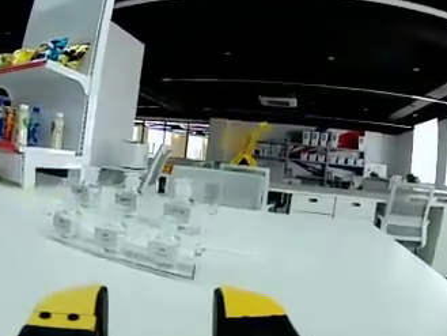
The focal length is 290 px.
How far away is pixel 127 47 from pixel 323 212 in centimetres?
310.4

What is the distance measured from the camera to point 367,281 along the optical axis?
1.648 ft

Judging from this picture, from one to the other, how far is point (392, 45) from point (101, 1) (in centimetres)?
365.7

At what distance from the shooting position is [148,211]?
1.701 ft

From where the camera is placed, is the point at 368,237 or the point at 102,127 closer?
the point at 368,237

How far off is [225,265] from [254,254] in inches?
4.19

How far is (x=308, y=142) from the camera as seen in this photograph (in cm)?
571.4

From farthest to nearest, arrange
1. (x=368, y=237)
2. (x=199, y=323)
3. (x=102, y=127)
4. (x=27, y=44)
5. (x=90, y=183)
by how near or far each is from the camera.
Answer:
(x=102, y=127) → (x=27, y=44) → (x=368, y=237) → (x=90, y=183) → (x=199, y=323)

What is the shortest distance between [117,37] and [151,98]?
214.8cm

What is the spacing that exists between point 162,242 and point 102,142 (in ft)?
9.96

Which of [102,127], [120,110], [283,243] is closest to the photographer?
[283,243]

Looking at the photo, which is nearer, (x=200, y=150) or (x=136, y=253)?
(x=136, y=253)

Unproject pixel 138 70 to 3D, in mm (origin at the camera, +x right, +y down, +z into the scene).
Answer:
(-1169, -1402, 3803)

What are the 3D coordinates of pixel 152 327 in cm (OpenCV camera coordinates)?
(-7.4, 18.9, 29.5)

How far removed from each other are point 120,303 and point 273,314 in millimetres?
315

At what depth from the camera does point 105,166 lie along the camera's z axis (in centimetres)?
310.0

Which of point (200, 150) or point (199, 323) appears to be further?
point (200, 150)

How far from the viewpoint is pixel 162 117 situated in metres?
5.37

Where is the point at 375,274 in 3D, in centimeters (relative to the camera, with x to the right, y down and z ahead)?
(34.4, 23.0, 53.9)

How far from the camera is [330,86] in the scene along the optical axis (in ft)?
16.17

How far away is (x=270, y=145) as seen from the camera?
585.1 centimetres

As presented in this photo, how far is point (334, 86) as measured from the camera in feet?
16.11

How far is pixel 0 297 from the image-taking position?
9.80 inches
